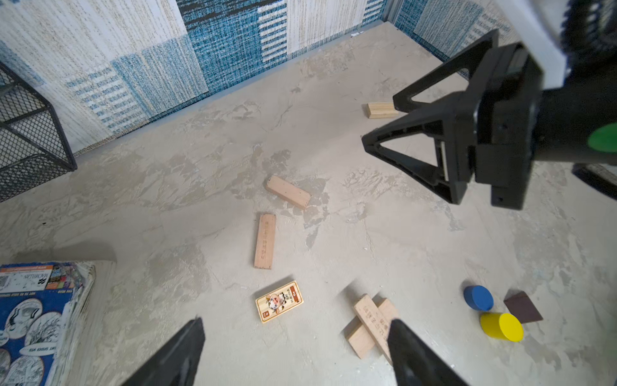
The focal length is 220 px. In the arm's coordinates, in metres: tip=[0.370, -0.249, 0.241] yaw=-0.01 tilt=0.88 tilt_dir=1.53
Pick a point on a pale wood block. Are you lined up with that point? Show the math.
Pale wood block: at (277, 185)
Where the gripper would land if lowered vertically: (288, 295)
Offset right in the picture: about -0.020 m
Offset up in the picture: about 0.155 m
Picture right, in the arm's axes = (cos(yaw), sin(yaw)) = (cos(-0.01), sin(-0.01)) = (1.000, -0.010)
Picture up, in the arm's axes = (-sin(yaw), cos(yaw)) = (0.010, 1.000)
Move = offset right * picture right + offset up * picture up = -0.020 * (1.000, -0.010) + 0.155 * (0.010, 1.000) = (-0.018, 0.155) m
Goal = tip + move = (0.370, -0.249) + (-0.018, 0.155) = (0.352, -0.094) m
Distance to move = sqrt((-0.018)^2 + 0.155^2) = 0.156 m
Lined up (within 0.02 m)? 0.156 >= 0.02, so no
